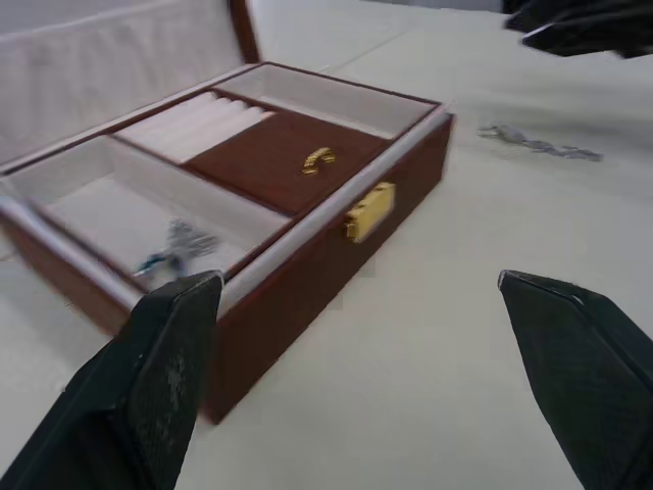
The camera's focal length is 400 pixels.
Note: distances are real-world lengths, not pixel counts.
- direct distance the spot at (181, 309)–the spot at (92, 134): 9 inches
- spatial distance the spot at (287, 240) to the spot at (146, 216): 4 inches
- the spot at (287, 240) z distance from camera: 6 inches
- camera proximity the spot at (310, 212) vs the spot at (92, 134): the spot at (310, 212)
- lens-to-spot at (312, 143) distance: 9 inches
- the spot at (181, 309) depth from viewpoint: 3 inches
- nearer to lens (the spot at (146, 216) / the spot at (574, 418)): the spot at (574, 418)
